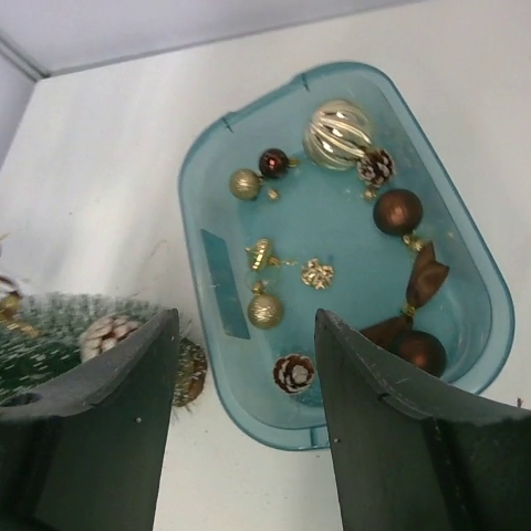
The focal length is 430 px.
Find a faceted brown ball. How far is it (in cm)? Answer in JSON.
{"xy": [397, 212], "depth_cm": 41.5}
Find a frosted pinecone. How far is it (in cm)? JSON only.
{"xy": [107, 331], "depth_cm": 27.9}
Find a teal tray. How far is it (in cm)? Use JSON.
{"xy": [322, 216], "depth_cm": 49.3}
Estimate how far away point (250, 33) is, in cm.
67.0
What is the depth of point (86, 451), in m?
0.064
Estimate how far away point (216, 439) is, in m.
0.460
